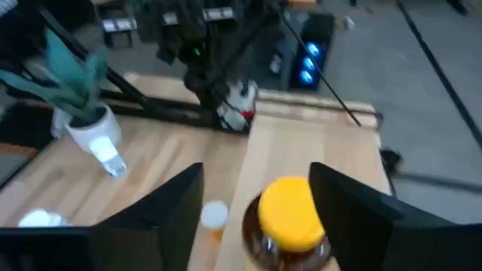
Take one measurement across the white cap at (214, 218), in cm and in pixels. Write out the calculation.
Actual span ≈ 4.4 cm
Endpoints: (214, 201), (214, 229)
Span in pixels = 229 - 201 = 28 px
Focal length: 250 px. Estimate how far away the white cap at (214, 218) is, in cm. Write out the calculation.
Distance from the camera = focal length * actual span / span in pixels = 250 * 4.4 / 28 = 39.3 cm
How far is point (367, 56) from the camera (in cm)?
221.0
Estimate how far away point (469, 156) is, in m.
1.41
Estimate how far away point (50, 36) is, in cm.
50.7
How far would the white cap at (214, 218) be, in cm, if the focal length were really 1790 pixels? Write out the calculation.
Distance from the camera = focal length * actual span / span in pixels = 1790 * 4.4 / 28 = 281.3 cm
